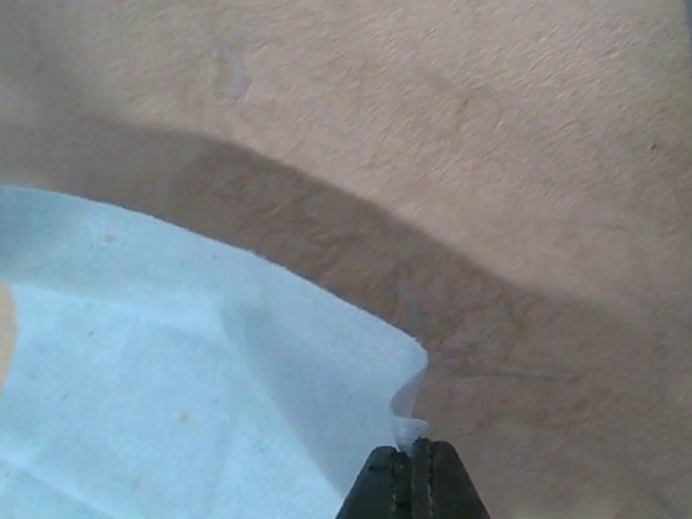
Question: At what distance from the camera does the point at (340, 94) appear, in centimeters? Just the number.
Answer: 13.9

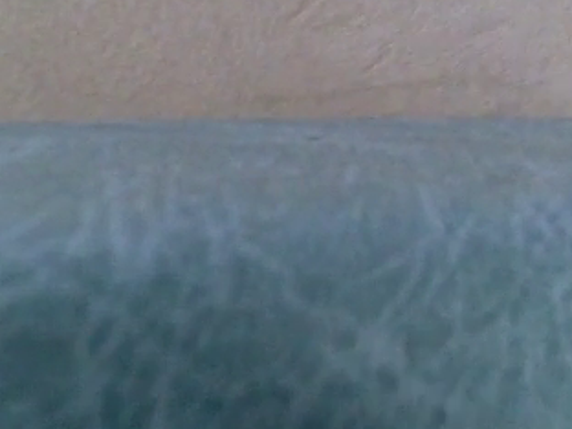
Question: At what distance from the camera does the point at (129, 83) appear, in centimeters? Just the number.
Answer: 11.2

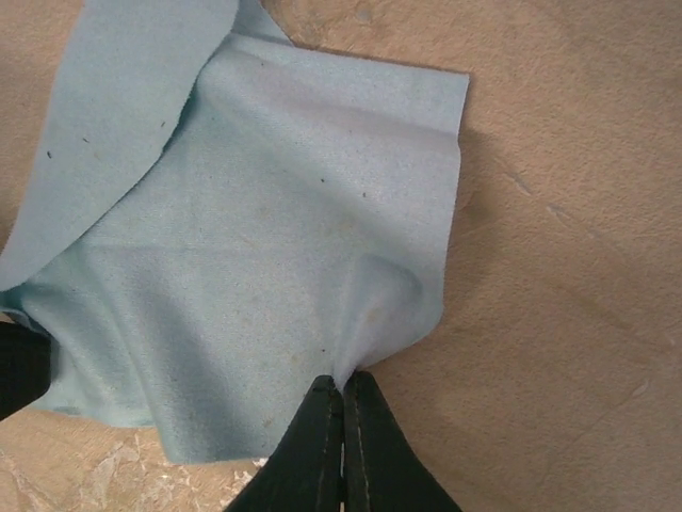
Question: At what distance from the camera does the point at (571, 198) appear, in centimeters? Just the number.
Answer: 8.4

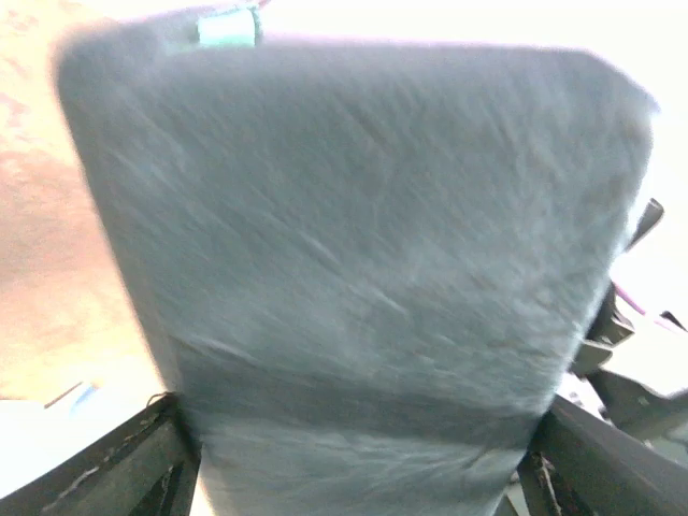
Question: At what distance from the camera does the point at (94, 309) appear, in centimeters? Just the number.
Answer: 37.1

